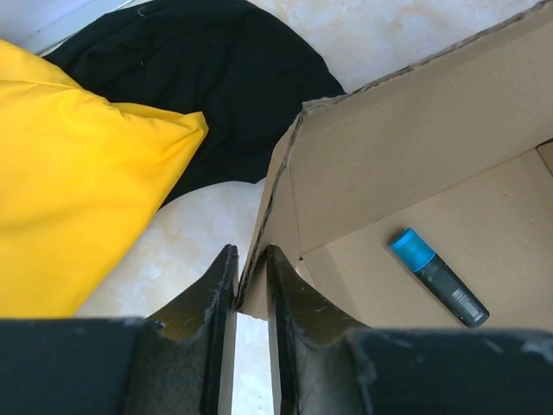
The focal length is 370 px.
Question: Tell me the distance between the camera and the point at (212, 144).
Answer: approximately 33.7 cm

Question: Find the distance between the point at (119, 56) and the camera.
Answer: approximately 34.1 cm

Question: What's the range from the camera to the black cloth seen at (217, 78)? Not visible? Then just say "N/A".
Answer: approximately 35.5 cm

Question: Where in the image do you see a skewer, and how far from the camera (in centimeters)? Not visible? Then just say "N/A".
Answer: N/A

